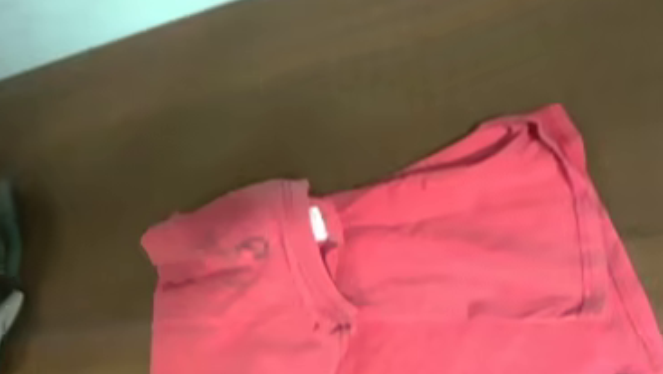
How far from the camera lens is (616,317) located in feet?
1.576

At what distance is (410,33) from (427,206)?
0.219m

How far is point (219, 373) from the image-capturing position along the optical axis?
1.813ft

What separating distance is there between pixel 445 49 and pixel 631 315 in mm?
328

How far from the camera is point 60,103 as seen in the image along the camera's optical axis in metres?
0.840

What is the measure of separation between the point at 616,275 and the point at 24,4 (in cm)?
78.6

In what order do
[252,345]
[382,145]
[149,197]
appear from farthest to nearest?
[149,197] > [382,145] > [252,345]

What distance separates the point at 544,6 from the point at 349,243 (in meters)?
0.325

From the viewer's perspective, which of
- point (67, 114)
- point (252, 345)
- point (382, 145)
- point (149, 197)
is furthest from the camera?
point (67, 114)

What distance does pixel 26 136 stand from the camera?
83.8 centimetres

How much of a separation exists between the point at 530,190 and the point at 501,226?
0.044 m

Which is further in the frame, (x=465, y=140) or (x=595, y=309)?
(x=465, y=140)

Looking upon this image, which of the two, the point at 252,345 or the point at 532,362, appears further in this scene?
the point at 252,345

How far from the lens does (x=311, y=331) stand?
0.536m

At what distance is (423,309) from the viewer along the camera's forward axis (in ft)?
1.745

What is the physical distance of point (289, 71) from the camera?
0.713m

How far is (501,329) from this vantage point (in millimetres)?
506

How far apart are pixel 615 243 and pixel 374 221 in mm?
215

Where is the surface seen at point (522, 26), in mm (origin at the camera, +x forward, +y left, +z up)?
(624, -202, 169)

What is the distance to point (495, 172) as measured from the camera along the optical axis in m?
0.556

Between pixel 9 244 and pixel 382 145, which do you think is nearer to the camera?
pixel 382 145

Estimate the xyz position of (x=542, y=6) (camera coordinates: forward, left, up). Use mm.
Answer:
(627, -224, 191)

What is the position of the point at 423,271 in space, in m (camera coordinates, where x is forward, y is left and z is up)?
(0.546, -0.085, -0.079)
